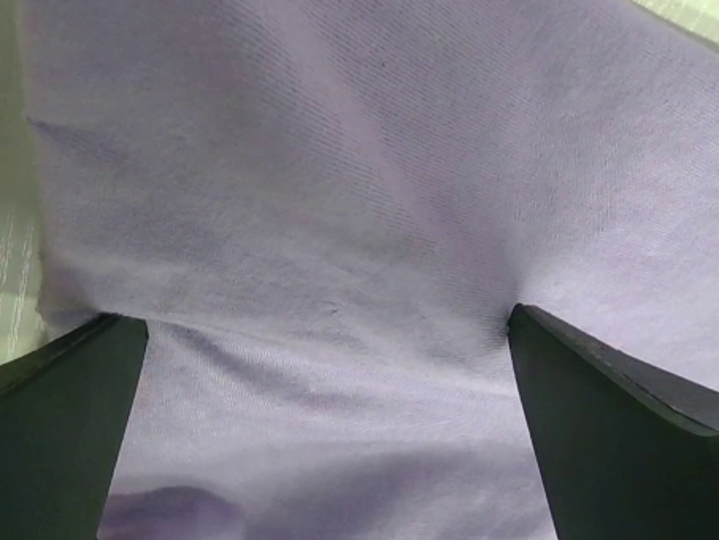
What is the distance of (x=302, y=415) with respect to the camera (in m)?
0.163

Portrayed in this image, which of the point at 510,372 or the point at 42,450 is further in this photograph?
the point at 510,372

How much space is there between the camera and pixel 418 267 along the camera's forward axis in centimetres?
14.0

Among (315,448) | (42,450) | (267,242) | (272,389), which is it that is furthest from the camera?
(315,448)

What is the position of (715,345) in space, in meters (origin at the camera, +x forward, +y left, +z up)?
(0.193, -0.108, -0.023)

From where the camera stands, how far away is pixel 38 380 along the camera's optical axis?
0.097m

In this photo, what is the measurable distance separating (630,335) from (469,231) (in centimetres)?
7.3

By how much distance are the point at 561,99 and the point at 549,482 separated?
0.078m

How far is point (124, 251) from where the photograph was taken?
0.116m

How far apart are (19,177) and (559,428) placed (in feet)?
0.371

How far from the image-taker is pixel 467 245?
14.3cm

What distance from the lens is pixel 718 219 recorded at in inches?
6.33

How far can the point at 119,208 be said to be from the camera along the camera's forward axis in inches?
4.43

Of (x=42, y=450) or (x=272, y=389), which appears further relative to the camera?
(x=272, y=389)

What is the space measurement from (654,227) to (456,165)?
59 mm

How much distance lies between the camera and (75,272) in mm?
117

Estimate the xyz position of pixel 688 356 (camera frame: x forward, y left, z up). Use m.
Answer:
(0.195, -0.100, -0.026)

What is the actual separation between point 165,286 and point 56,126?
37mm

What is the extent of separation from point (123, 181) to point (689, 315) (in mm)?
158

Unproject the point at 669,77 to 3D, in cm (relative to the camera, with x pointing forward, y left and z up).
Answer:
(13.0, -6.4, 4.0)

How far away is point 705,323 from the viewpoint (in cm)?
18.6

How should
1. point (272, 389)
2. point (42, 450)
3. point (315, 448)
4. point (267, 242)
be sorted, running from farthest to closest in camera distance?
point (315, 448) > point (272, 389) > point (267, 242) > point (42, 450)

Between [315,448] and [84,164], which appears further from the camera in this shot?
[315,448]
